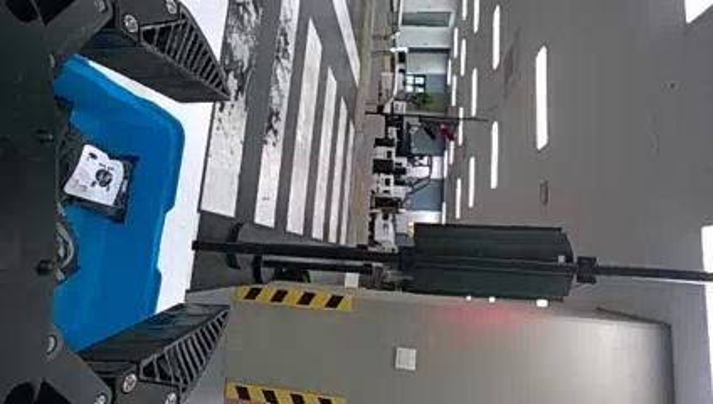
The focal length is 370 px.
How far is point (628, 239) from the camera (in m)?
2.605
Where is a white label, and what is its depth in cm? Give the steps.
Location: (95, 180)
Edge pixels: (87, 199), (108, 157)
Size in the image = √((108 − 87)² + (199 − 157)²) = 47 px
Real size ≈ 5.2 cm
Depth = focal length × real size ÷ size in the image = 370 × 5.2 ÷ 47 = 40.9 cm
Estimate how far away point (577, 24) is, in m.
3.684
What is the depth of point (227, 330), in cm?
243.6
